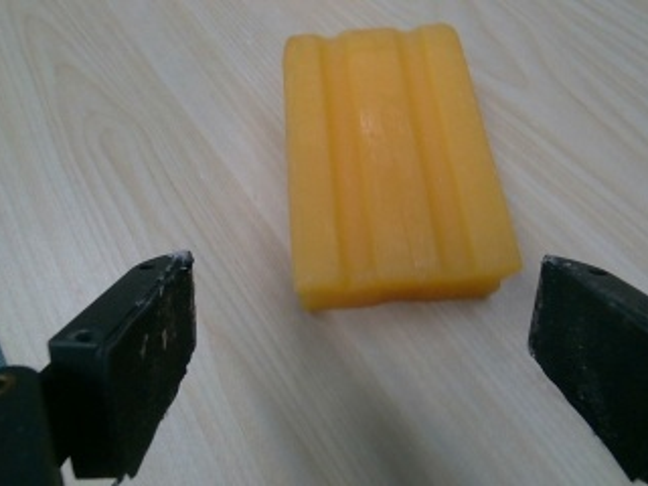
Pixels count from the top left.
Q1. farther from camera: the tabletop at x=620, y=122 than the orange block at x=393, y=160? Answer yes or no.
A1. Yes

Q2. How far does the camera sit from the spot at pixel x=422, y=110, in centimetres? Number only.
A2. 16.2

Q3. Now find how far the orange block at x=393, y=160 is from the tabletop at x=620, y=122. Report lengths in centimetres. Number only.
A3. 11.9

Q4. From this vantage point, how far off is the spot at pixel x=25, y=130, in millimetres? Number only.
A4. 199

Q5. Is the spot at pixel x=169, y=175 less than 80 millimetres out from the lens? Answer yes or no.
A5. No

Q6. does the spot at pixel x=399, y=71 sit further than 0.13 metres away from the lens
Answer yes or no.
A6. Yes

